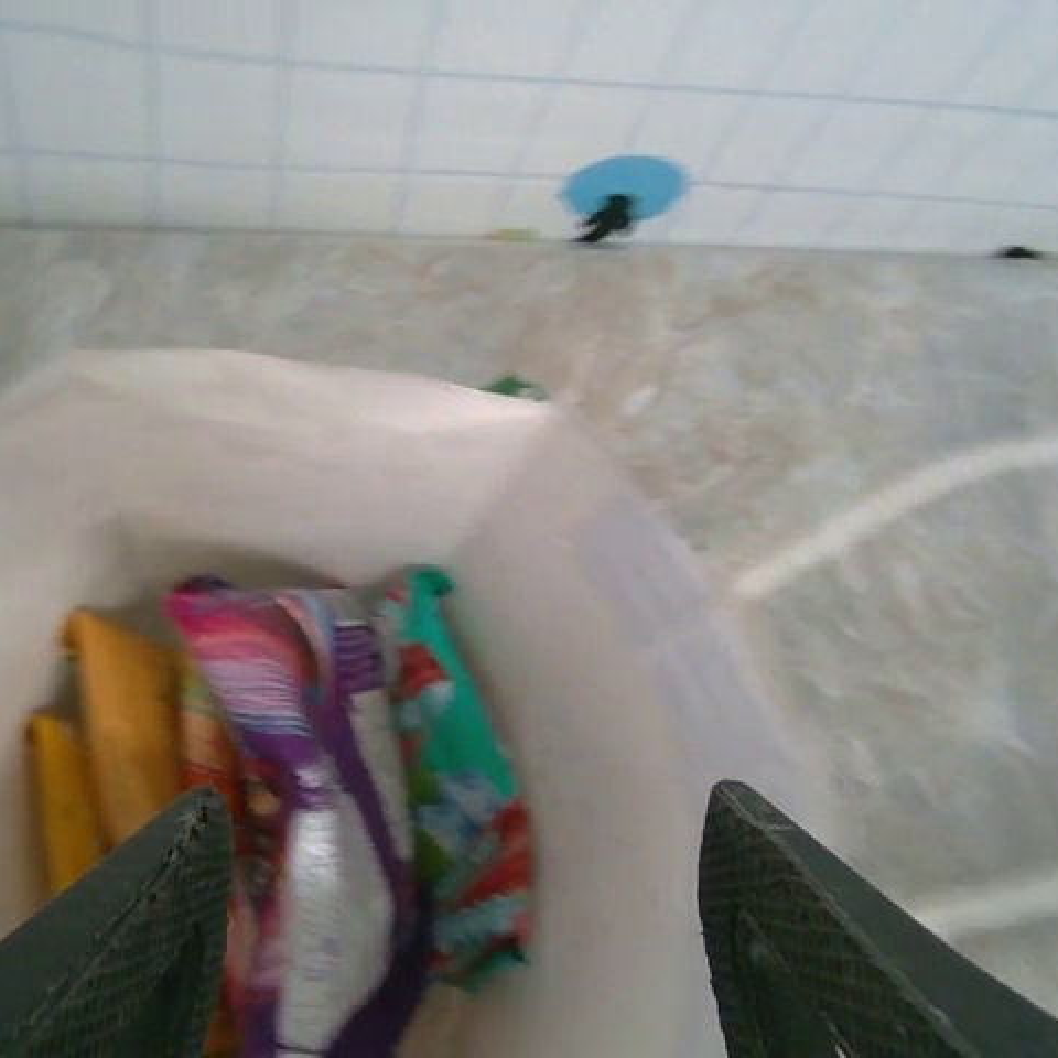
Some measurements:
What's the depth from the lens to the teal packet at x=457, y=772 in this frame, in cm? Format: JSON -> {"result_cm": 31.5}
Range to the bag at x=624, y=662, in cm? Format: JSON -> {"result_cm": 24.2}
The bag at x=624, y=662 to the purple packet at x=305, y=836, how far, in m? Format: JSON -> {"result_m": 0.099}
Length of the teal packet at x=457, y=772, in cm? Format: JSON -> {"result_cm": 14.3}
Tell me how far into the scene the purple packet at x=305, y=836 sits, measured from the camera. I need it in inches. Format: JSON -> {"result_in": 9.1}
